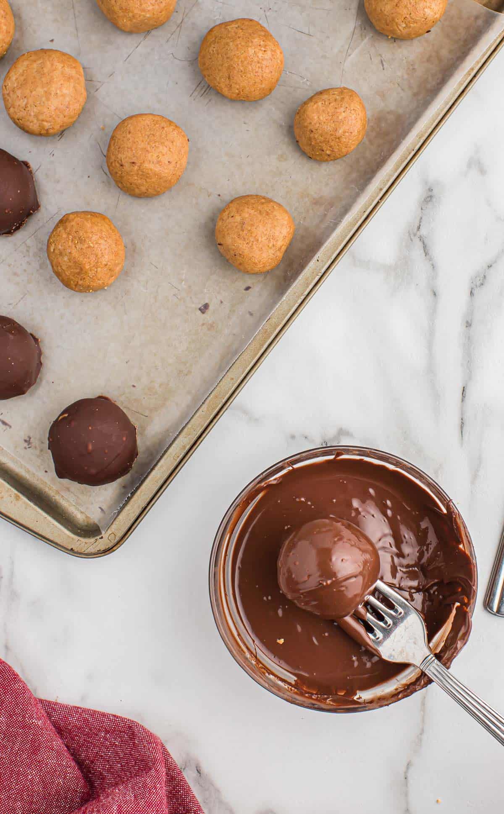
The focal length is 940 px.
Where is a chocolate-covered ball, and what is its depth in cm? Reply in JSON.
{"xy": [327, 567], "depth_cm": 37.0}
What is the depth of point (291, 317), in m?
0.42
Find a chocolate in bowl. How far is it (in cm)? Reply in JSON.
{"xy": [405, 564], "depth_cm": 40.3}
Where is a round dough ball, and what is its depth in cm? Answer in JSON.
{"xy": [240, 59], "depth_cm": 41.1}
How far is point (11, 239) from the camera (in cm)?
42.7
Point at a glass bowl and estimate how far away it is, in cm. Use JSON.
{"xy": [239, 629], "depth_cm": 40.2}
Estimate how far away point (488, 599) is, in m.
0.43
